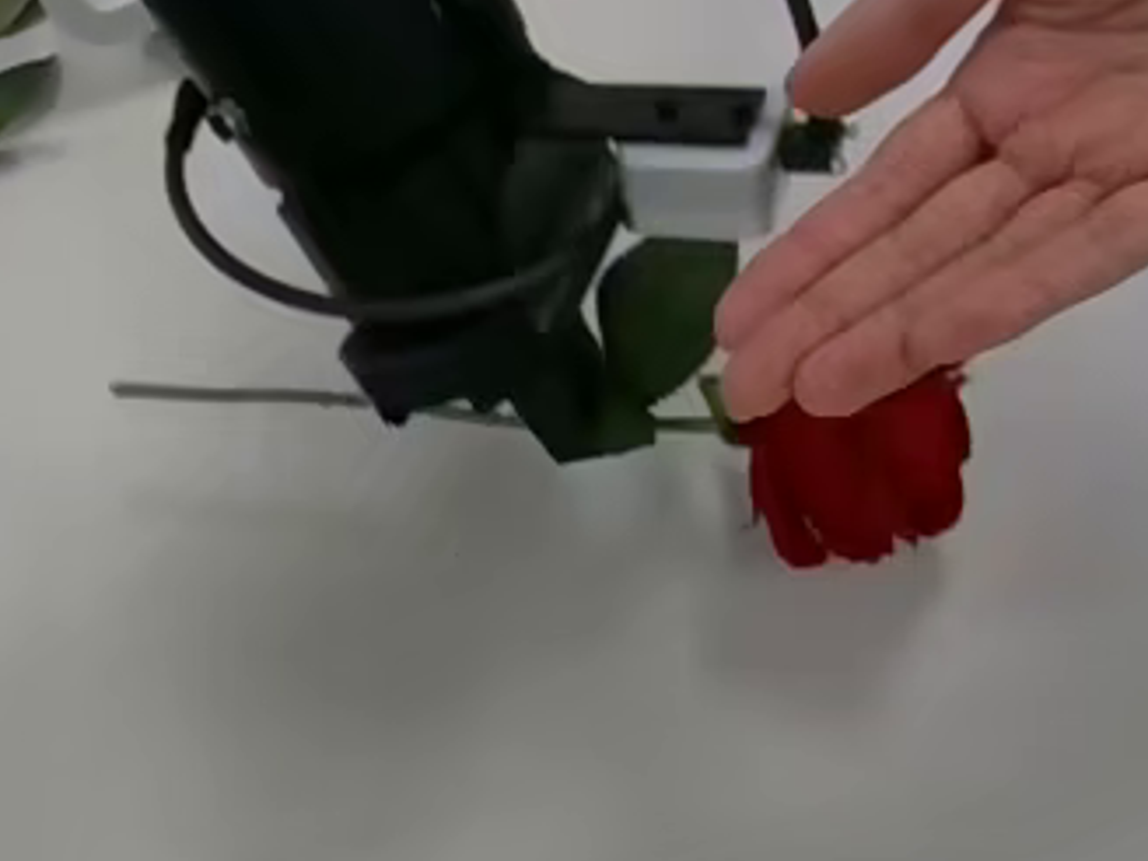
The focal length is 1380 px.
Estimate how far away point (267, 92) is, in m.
0.349
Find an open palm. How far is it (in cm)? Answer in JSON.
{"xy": [1079, 141], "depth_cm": 30.8}
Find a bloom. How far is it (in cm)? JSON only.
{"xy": [859, 470], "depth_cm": 42.5}
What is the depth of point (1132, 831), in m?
0.392
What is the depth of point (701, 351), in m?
0.471
